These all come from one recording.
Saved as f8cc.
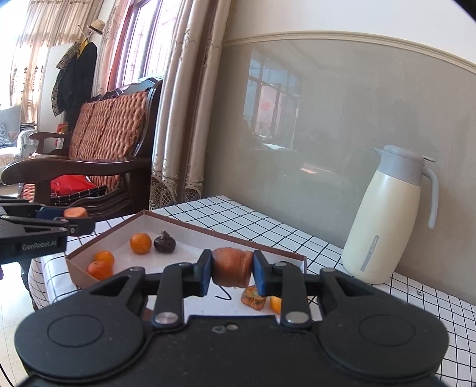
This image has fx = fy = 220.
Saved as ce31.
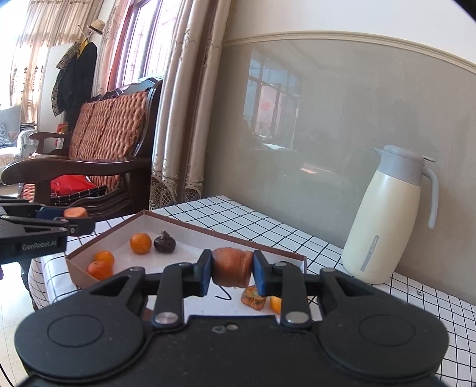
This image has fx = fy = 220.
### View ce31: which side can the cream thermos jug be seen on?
right

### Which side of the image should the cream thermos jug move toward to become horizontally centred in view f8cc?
left

